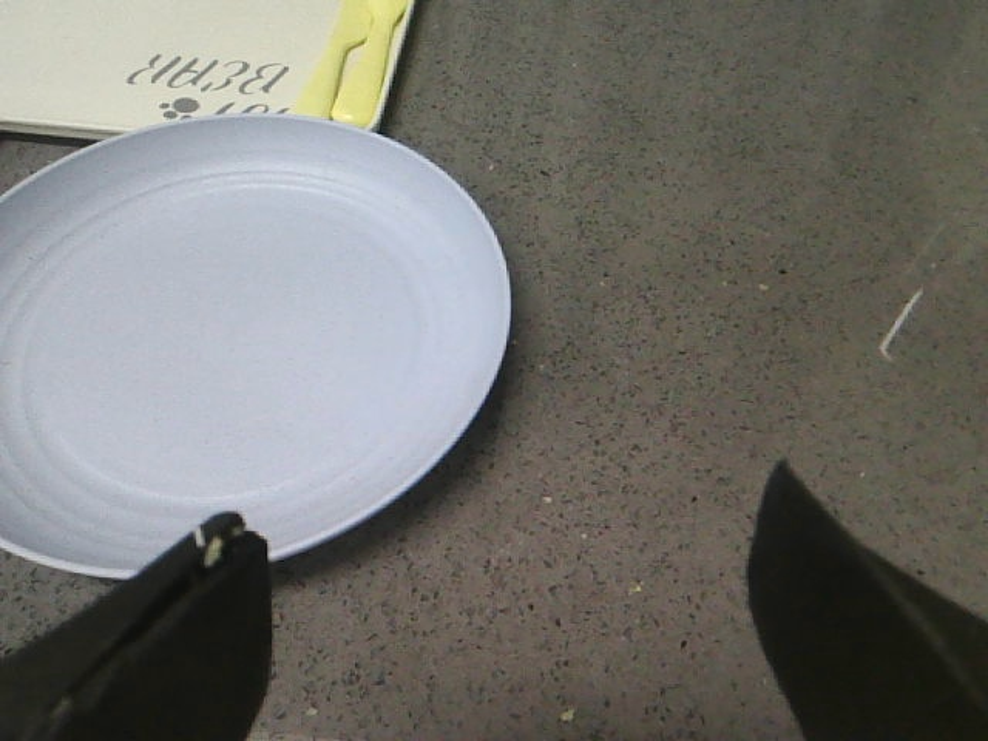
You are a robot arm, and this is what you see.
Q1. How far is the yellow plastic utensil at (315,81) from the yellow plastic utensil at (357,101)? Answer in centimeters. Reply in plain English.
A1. Straight line: 3.4 cm.

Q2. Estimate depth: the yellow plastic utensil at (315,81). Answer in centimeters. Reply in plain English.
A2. The yellow plastic utensil at (315,81) sits about 42.3 cm away.

